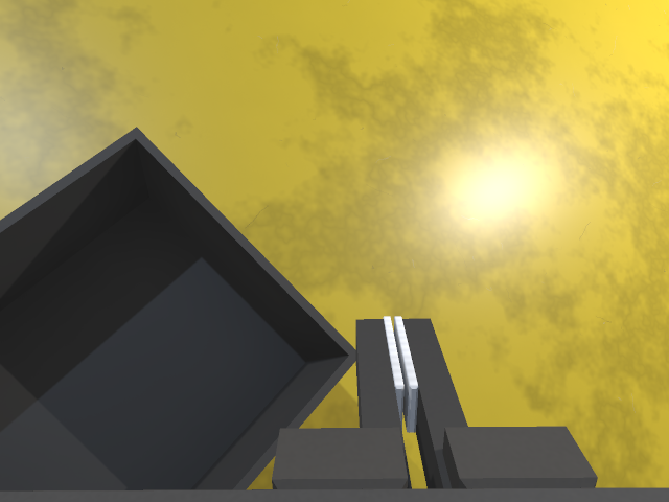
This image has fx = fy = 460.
the bin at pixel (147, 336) left-right relation to gripper:
left
the spot at pixel (79, 154) L-R distance from jaws:
0.170m to the left
jaw alignment to the spot at pixel (309, 119):
0.033m to the left, 0.015m up
